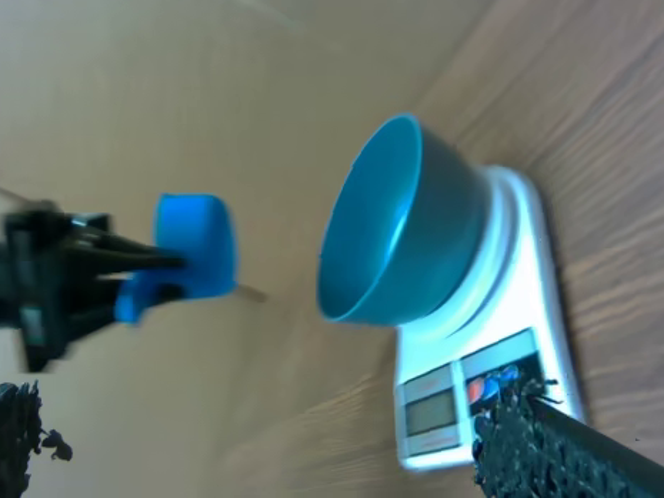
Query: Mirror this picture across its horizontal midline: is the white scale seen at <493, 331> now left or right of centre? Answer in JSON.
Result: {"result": "right"}
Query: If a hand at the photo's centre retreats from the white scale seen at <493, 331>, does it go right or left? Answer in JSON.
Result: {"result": "left"}
